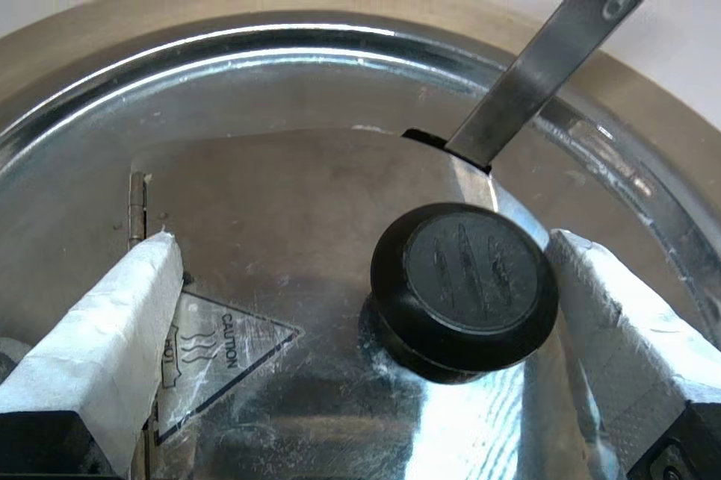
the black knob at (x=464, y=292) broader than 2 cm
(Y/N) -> Y
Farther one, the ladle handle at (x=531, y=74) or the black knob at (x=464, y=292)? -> the ladle handle
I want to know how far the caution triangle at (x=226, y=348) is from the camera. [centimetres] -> ~12.5 cm
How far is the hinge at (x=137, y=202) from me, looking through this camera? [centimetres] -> ~14.4 cm
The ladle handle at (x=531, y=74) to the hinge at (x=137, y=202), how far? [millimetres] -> ~122 mm
